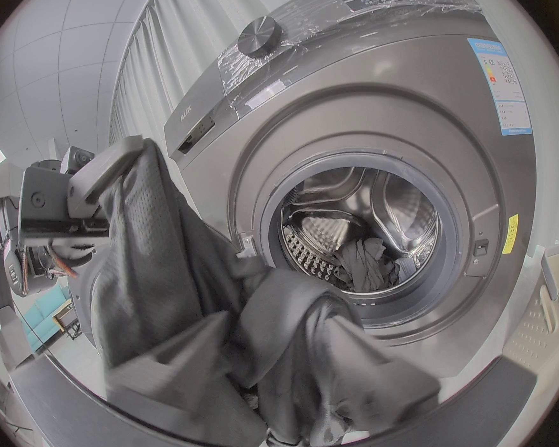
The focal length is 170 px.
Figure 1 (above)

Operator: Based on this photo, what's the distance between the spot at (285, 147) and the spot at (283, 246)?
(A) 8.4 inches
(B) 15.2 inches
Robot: A
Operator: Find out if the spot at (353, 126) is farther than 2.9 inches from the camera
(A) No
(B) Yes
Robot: B
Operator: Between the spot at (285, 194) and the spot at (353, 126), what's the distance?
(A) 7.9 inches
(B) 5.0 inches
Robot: B
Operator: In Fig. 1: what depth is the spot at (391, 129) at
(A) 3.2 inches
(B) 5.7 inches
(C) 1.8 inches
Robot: B
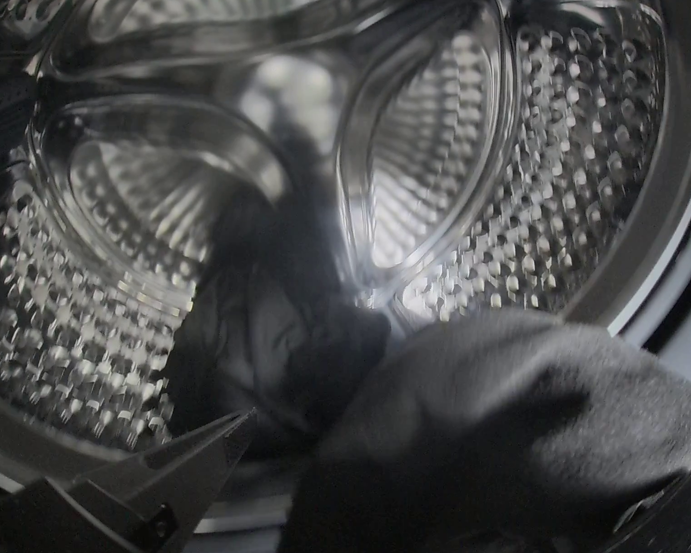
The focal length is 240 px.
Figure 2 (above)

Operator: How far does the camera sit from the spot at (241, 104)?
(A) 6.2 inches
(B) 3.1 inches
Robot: A
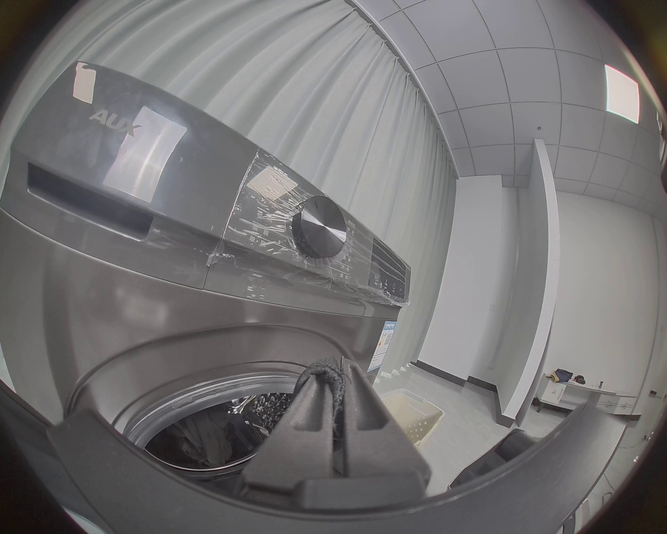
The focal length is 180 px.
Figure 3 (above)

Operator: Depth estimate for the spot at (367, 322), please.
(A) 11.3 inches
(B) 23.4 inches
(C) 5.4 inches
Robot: A
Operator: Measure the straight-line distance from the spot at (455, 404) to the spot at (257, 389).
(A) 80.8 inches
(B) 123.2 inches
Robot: A
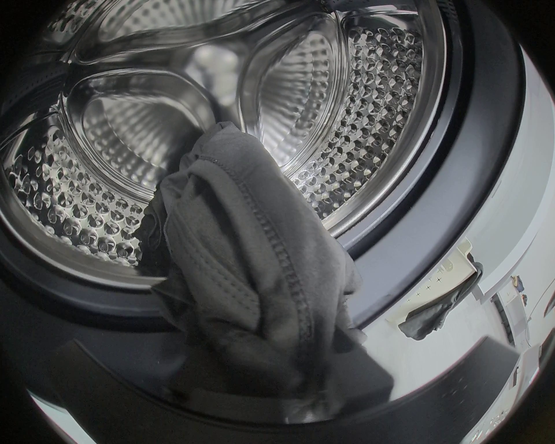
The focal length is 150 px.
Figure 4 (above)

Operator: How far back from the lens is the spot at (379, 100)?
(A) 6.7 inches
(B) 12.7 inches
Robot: A
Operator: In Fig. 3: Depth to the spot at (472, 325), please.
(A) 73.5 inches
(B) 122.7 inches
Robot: A
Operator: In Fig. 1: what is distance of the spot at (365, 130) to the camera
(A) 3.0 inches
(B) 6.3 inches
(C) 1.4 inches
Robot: B
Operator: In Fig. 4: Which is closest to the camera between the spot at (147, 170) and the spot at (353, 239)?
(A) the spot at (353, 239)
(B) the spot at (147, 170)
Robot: A
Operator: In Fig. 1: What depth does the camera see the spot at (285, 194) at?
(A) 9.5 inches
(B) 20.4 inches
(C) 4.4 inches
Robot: A
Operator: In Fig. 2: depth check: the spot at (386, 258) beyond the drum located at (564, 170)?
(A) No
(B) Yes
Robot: B
